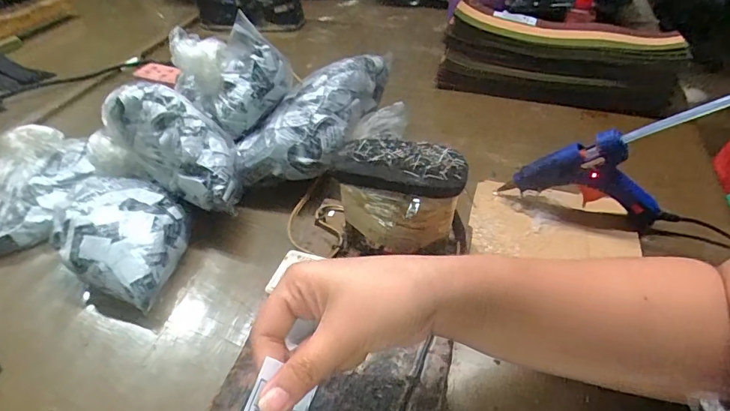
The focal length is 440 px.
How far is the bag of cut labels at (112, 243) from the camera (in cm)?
41.9
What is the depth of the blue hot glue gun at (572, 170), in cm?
42.2
